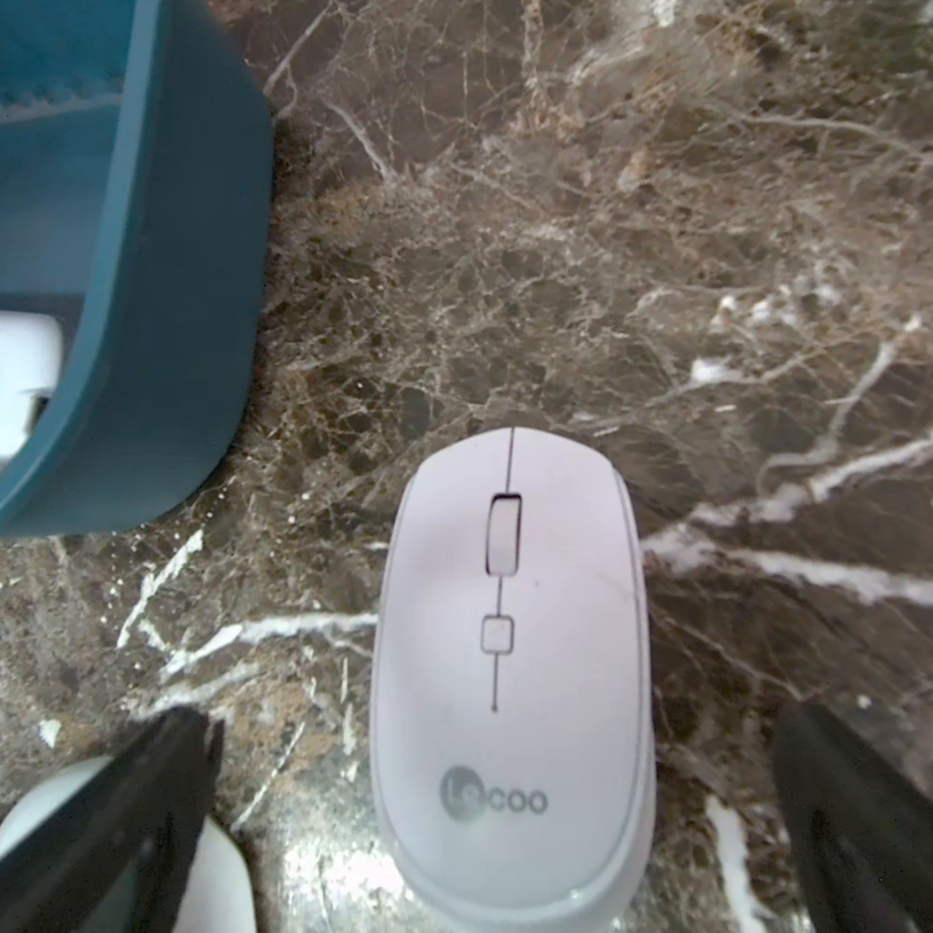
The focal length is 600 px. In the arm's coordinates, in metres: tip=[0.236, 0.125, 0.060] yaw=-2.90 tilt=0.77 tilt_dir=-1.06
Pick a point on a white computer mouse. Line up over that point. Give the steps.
White computer mouse: at (512, 647)
Spot straight below the gripper: (514, 717)
Error right in the picture ≈ 0.000 m
Error up in the picture ≈ 0.011 m
Picture right, in the arm's axes = (cos(yaw), sin(yaw)) = (cos(-2.90), sin(-2.90)) = (-0.971, -0.239)
Picture up, in the arm's axes = (-sin(yaw), cos(yaw)) = (0.239, -0.971)
Move = error right × picture right + error up × picture up = 0.000 × (-0.971, -0.239) + 0.011 × (0.239, -0.971) = (0.003, -0.011) m
Target = tip + move = (0.236, 0.125) + (0.003, -0.011) = (0.239, 0.114) m
Length of the move = √(0.003² + (-0.011)²) = 0.011 m
Lined up before the move (within 0.02 m)? 0.011 < 0.02, so yes
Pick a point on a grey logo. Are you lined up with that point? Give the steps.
Grey logo: at (465, 794)
Spot straight below the gripper: (514, 717)
Error right in the picture ≈ -0.009 m
Error up in the picture ≈ -0.013 m
Picture right, in the arm's axes = (cos(yaw), sin(yaw)) = (cos(-2.90), sin(-2.90)) = (-0.971, -0.239)
Picture up, in the arm's axes = (-sin(yaw), cos(yaw)) = (0.239, -0.971)
Move = error right × picture right + error up × picture up = -0.009 × (-0.971, -0.239) + (-0.013) × (0.239, -0.971) = (0.006, 0.015) m
Target = tip + move = (0.236, 0.125) + (0.006, 0.015) = (0.242, 0.140) m
Length of the move = √(0.006² + 0.015²) = 0.016 m
Lined up (within 0.02 m)? 0.016 < 0.02, so yes
